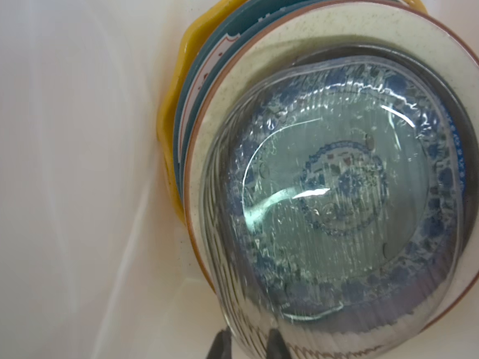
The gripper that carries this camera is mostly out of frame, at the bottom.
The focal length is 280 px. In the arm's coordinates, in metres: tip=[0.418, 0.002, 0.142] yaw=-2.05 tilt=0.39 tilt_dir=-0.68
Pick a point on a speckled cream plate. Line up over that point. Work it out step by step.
Speckled cream plate: pixel (339, 20)
Going straight down, the gripper lands at: (241, 278)
Gap right in the picture ≈ 0.047 m
Gap up in the picture ≈ 0.121 m
Picture right, in the arm's axes = (cos(yaw), sin(yaw)) = (cos(-2.05), sin(-2.05)) = (-0.461, -0.887)
Picture up, in the arm's axes = (-sin(yaw), cos(yaw)) = (0.887, -0.461)
Move = gap right × picture right + gap up × picture up = 0.047 × (-0.461, -0.887) + 0.121 × (0.887, -0.461) = (0.086, -0.097) m
New position = tip + move = (0.418, 0.002) + (0.086, -0.097) = (0.504, -0.095) m
Distance to move = √(0.086² + (-0.097)²) = 0.130 m
Already lined up (within 0.02 m)? 0.130 ≥ 0.02, so no
